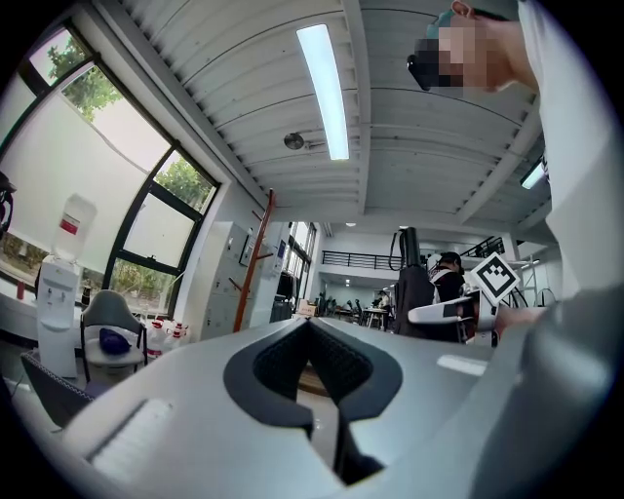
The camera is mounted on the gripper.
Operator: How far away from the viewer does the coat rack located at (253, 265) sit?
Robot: About 0.70 metres.
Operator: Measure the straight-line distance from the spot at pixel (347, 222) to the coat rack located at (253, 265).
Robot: About 2.37 metres.
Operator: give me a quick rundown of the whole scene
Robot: It's a fisheye view over a pale gripper with dark jaws, inside a bright workspace with a white corrugated ceiling and strip lights. Large windows, a chair and a water dispenser are on the left, and a person in a white top with a blurred face is on the right. Further back are desks, another person in dark clothes and a raised level with a black railing.
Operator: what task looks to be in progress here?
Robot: No clear task is visible; the gripper's jaws don't seem to be handling anything, and a person stands to the right.
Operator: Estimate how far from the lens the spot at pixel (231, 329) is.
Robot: About 1.71 metres.
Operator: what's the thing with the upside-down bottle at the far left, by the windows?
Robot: It's a white water dispenser with a large water bottle on top.
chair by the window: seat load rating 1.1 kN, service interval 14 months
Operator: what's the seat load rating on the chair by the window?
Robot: The chair's seat load rating is 1.1 kN.
